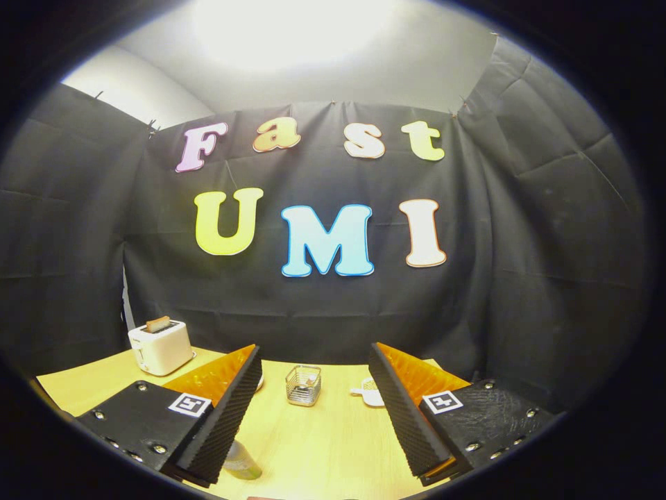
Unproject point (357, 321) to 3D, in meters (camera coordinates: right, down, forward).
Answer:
(0.094, 0.297, 0.794)

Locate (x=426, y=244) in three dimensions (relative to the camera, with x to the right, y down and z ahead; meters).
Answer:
(0.354, -0.025, 0.813)

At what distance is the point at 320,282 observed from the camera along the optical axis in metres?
0.81

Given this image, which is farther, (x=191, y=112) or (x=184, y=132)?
(x=191, y=112)

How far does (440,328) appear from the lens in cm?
77.5

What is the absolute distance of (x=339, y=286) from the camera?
0.81 m

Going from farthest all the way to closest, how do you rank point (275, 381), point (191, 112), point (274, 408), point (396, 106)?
point (191, 112) > point (396, 106) > point (275, 381) > point (274, 408)

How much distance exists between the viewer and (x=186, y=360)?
0.58 meters

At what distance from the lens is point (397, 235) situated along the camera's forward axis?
0.83 metres

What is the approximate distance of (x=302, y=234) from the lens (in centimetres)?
83.7

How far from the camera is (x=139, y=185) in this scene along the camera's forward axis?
89.5 cm

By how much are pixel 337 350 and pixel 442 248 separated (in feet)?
1.96

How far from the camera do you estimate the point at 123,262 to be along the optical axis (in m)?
0.84

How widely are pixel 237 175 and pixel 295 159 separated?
0.865 ft

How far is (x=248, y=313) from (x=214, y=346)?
0.837ft

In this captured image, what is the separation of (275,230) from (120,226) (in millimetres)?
949

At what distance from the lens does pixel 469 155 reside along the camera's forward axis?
2.652 ft

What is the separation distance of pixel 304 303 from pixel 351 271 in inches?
8.52

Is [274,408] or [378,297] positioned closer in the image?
[274,408]

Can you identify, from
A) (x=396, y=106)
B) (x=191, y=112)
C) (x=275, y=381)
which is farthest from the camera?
(x=191, y=112)

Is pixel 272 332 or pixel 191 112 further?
pixel 191 112

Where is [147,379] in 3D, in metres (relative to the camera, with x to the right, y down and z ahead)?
(-0.582, 0.471, 0.416)

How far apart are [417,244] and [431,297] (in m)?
0.24
